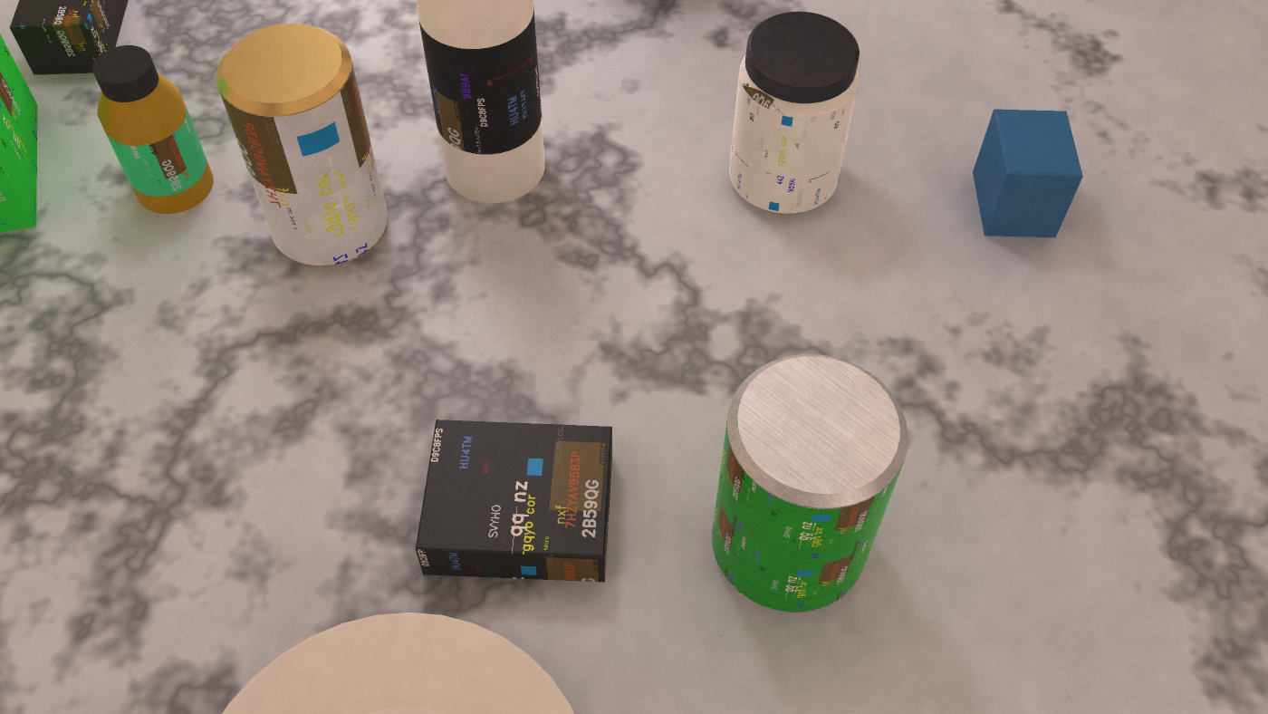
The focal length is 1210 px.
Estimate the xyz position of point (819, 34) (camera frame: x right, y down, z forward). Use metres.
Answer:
(0.098, -0.171, 0.643)

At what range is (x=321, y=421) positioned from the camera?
620 mm

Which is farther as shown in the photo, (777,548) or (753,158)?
(753,158)

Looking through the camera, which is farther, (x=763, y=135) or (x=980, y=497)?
(x=763, y=135)

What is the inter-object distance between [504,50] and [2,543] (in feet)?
1.13

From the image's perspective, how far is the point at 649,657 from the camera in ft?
1.80

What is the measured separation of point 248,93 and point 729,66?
0.32 m

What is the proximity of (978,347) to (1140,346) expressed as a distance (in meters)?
0.09

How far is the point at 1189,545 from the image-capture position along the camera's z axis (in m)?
0.58

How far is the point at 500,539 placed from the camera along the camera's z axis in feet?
1.81

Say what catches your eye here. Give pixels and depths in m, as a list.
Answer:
- box (516, 501): 0.563 m
- bottle (150, 131): 0.651 m

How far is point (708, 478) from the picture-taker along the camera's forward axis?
60.3 cm

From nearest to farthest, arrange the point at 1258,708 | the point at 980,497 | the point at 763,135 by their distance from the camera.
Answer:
the point at 1258,708 < the point at 980,497 < the point at 763,135

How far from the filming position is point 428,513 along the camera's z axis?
1.833ft

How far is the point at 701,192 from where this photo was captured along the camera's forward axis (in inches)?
28.11

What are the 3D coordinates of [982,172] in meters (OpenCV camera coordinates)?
(0.202, -0.107, 0.703)

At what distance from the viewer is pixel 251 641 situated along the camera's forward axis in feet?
1.81

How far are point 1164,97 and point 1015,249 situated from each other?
0.565 feet
